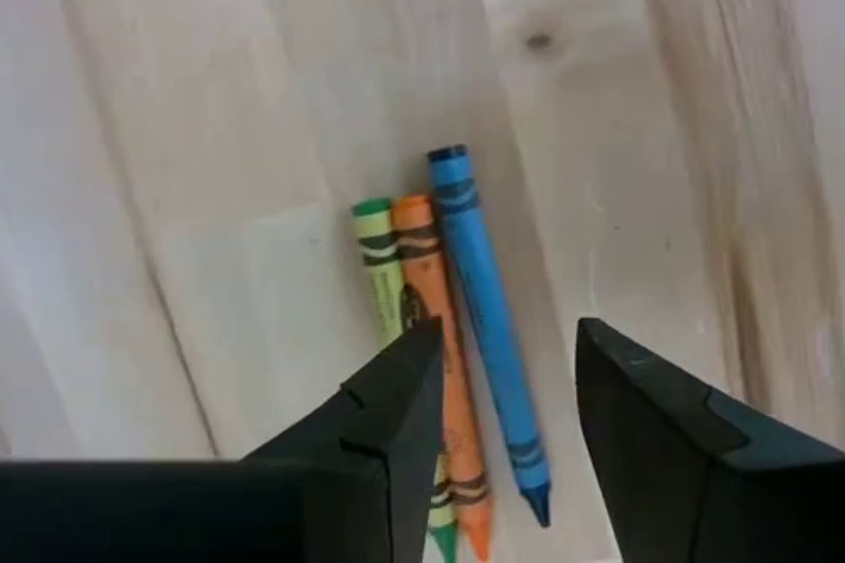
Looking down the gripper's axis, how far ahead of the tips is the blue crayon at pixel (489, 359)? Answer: approx. 9 millimeters
